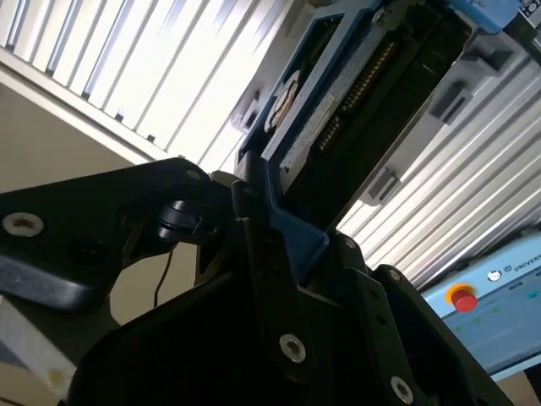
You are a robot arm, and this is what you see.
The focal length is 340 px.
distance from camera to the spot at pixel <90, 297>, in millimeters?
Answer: 63
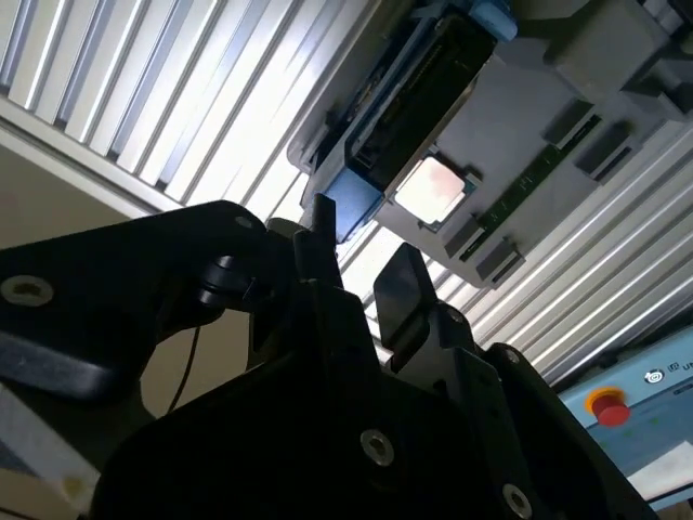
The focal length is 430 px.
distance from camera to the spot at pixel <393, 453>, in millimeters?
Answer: 65
